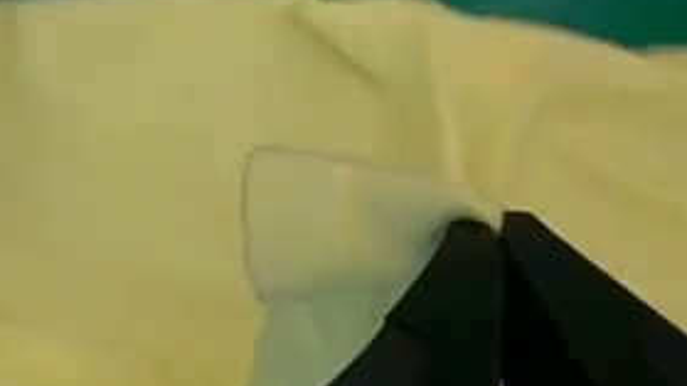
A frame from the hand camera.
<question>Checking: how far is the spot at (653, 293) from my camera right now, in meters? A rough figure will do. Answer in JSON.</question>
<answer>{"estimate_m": 0.36}</answer>
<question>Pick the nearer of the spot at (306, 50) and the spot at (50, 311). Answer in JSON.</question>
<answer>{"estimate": "spot at (50, 311)"}</answer>
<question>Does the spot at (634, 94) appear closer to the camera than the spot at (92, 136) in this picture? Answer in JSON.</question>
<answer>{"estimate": false}</answer>
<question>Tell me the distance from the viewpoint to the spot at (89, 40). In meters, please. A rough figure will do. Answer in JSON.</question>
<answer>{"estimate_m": 0.32}</answer>
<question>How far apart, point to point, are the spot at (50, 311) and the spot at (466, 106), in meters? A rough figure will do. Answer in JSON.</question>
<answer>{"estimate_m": 0.19}</answer>
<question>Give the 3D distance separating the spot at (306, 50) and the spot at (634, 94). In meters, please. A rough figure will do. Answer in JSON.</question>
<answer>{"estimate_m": 0.16}</answer>
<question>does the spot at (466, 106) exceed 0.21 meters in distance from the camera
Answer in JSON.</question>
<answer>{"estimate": true}</answer>
